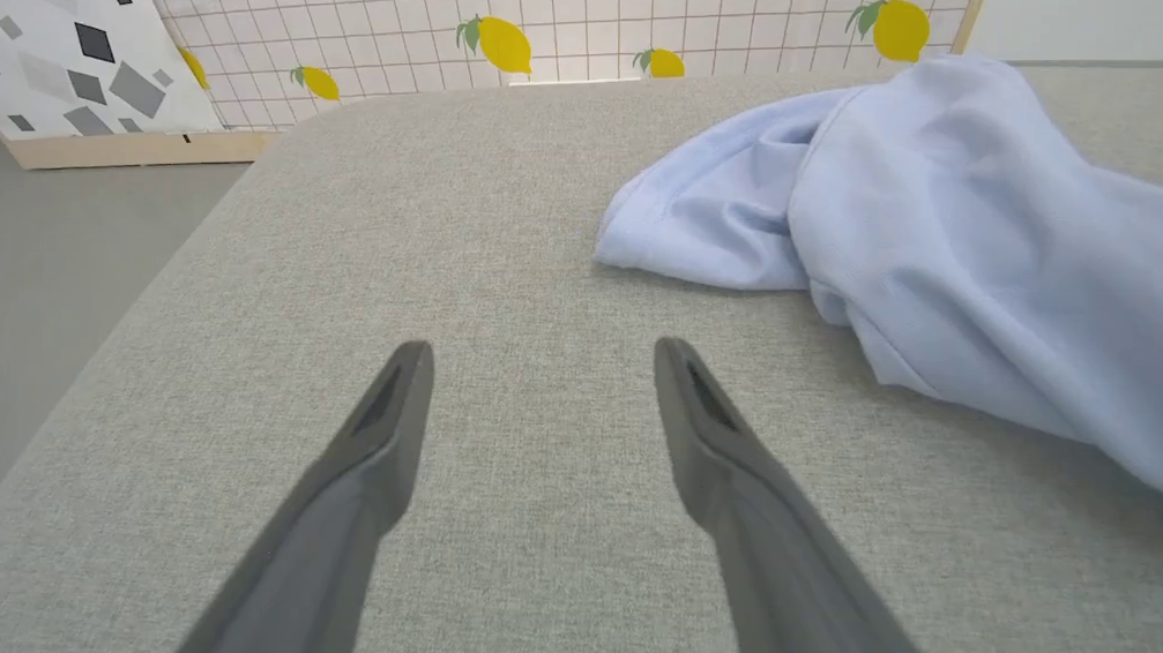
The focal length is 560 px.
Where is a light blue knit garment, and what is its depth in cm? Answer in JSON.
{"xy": [1038, 282], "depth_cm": 17.5}
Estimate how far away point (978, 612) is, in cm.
16.0
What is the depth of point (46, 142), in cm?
114.8
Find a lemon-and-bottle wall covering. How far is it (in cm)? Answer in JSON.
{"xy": [325, 13], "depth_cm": 88.9}
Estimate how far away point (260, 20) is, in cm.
91.0
